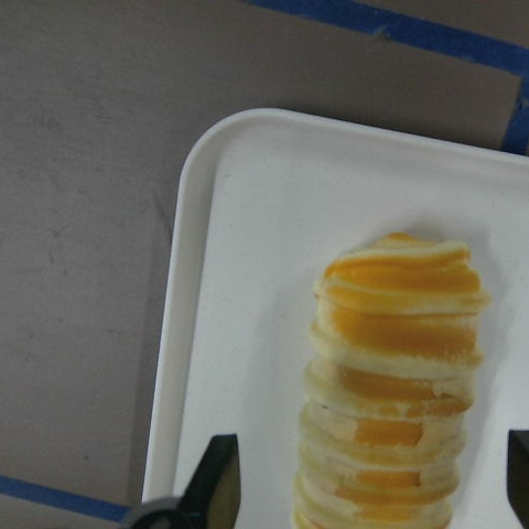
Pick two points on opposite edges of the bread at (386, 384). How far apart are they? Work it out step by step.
Real span ≈ 6.4 cm
Edges: (304, 375), (475, 395)
Span in pixels = √((475 - 304)² + (395 - 375)²) = 172 px
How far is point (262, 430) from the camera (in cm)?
22.8
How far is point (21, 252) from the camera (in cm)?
21.5
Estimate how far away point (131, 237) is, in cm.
21.2
